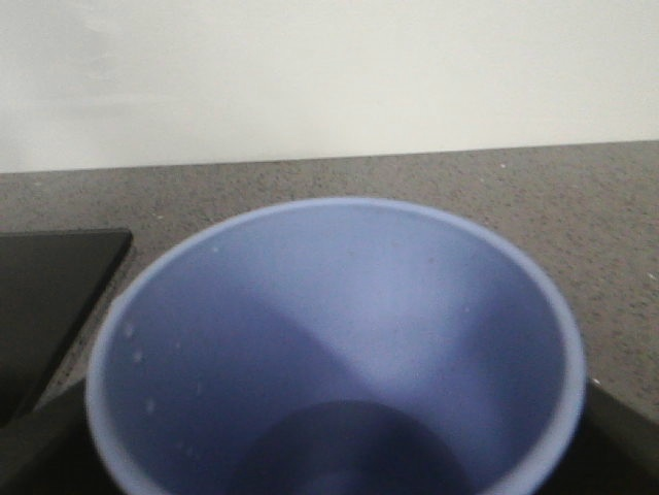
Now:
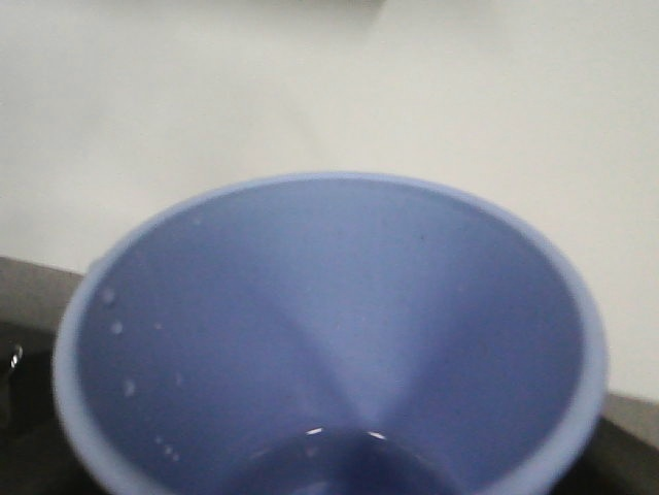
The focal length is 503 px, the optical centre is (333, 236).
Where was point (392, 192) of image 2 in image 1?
moved
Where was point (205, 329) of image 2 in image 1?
moved
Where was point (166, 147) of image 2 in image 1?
out of view
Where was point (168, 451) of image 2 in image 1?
on the gripper
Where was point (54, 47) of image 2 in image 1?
out of view
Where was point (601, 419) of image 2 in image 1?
on the gripper
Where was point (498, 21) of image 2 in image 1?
out of view
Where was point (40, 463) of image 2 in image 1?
on the gripper
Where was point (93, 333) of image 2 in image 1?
on the gripper
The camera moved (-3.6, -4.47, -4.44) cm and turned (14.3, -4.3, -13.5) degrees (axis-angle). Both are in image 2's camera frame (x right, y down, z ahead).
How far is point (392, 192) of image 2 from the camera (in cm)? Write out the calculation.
In image 1: it moved, so can't triangulate
Depth by eye ~ 12.9 cm
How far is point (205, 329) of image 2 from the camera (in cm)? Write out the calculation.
In image 1: it moved, so can't triangulate
Depth by eye ~ 11.4 cm
